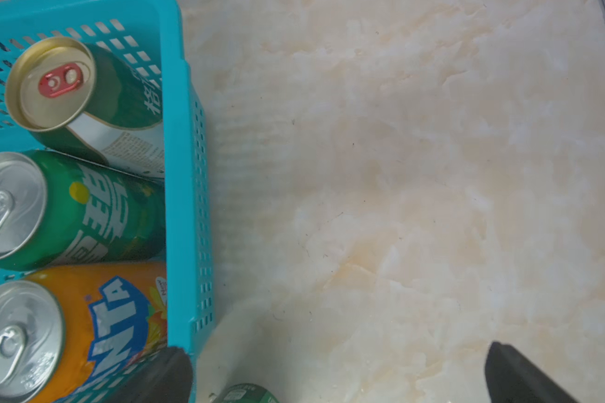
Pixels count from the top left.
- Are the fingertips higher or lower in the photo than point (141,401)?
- higher
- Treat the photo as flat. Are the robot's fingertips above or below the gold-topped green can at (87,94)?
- below
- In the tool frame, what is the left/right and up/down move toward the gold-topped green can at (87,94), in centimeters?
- left: 14.0 centimeters and up: 4.7 centimeters
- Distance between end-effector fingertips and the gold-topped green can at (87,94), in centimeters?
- 18.2 centimeters
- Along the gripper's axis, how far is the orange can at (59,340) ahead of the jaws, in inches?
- 1.4 inches
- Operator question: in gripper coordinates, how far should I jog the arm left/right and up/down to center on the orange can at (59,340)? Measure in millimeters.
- left: 135 millimeters and down: 45 millimeters
